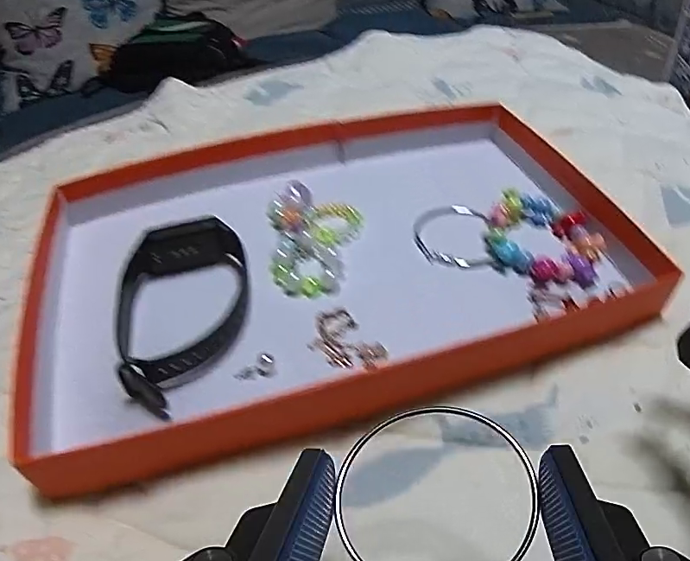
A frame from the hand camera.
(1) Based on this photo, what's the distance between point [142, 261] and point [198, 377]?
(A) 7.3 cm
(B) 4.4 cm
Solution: (A)
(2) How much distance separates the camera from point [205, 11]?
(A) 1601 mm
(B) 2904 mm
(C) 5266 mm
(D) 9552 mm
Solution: (A)
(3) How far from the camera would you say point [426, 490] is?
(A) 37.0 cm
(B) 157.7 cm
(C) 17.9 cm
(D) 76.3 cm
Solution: (C)
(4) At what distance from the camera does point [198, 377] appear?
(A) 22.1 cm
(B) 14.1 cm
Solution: (A)
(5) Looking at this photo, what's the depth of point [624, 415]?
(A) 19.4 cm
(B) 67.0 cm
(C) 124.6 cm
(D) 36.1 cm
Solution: (A)
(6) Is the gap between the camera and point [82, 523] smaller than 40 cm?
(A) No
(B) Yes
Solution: (B)
